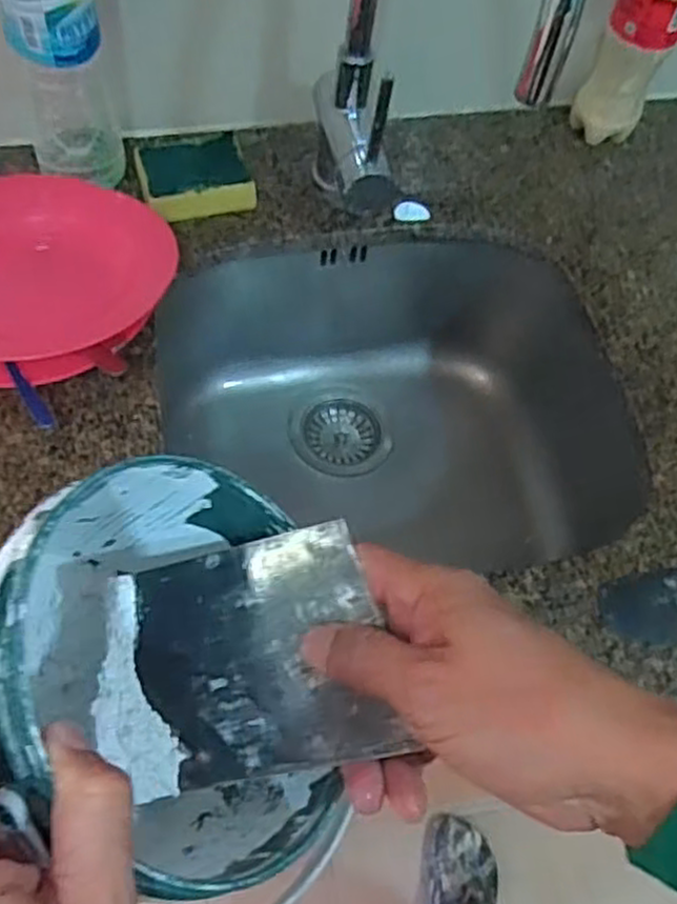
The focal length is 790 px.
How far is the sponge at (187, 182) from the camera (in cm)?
70.9
